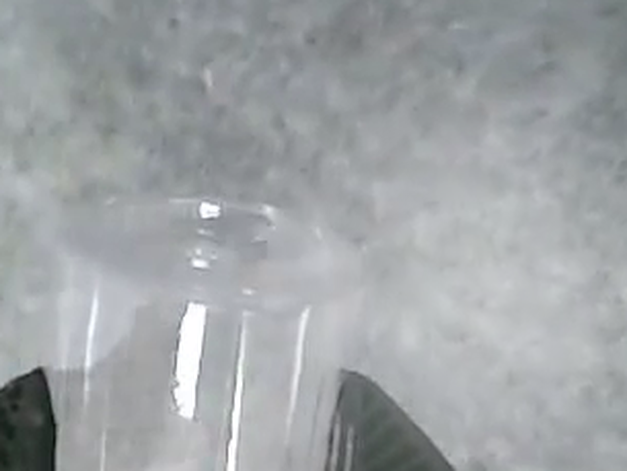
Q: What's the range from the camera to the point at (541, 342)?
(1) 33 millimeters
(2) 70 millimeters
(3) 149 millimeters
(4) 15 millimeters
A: (3) 149 millimeters
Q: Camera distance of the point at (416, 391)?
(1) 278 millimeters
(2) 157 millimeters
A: (2) 157 millimeters
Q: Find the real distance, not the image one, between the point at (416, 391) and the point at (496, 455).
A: 16 millimeters
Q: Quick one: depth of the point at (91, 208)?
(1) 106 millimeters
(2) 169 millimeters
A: (2) 169 millimeters
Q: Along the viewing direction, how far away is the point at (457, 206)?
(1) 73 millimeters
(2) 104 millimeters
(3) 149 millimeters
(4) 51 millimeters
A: (3) 149 millimeters
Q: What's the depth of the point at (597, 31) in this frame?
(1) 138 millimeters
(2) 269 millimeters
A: (1) 138 millimeters
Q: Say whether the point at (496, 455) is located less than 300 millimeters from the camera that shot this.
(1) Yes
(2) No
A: (1) Yes
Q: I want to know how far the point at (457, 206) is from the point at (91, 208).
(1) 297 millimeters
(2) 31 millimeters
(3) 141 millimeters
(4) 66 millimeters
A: (4) 66 millimeters
